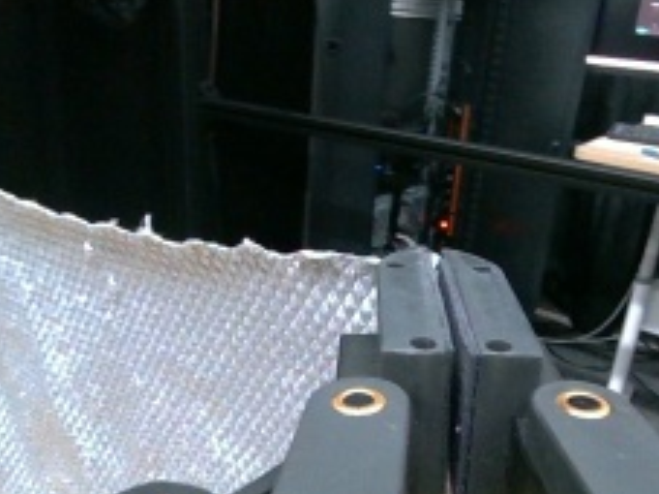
Q1. Guess how far the spot at (x=413, y=347) is from the lens.
A1. 8.0 cm

Q2. depth check: the spot at (x=590, y=451) beyond the spot at (x=515, y=169)?
A2. No

Q3. how far apart the spot at (x=515, y=169) and the spot at (x=413, y=347)
A3. 103.9 cm

Q4. How far from the camera would you say the spot at (x=370, y=106) is?
A4. 163.8 cm

Q5. Give me the depth of the spot at (x=553, y=222).
A5. 147.2 cm

Q6. What depth does the camera see the spot at (x=480, y=428) at?
A6. 7.7 cm

Q7. How far is the spot at (x=535, y=56) from me, looking through this camera?
A7. 158.8 cm

